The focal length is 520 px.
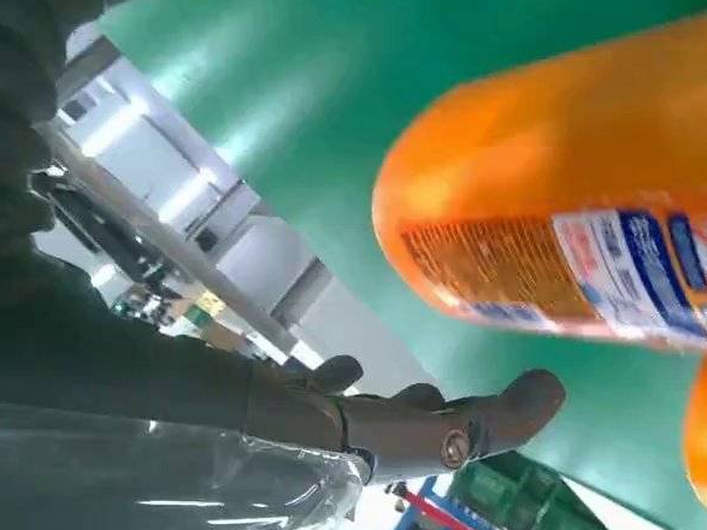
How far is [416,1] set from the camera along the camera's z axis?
0.179 metres

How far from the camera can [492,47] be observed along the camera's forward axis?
0.567 feet

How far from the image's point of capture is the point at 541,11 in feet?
0.496

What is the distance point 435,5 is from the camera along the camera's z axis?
175 mm
